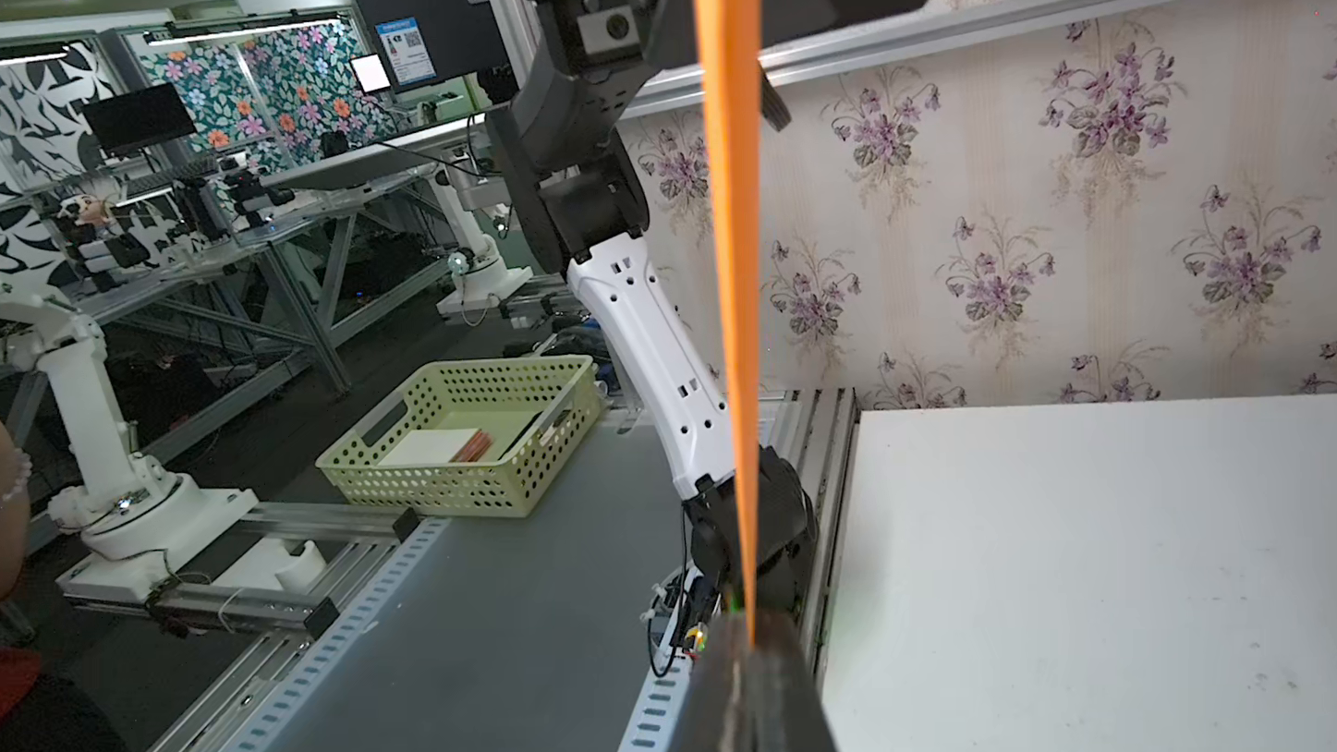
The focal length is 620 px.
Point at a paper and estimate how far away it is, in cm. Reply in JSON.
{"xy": [409, 59], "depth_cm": 76.6}
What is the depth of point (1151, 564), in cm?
49.7
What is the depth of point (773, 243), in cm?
75.5
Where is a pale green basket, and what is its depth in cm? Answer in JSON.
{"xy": [520, 398], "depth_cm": 90.3}
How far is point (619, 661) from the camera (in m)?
0.53
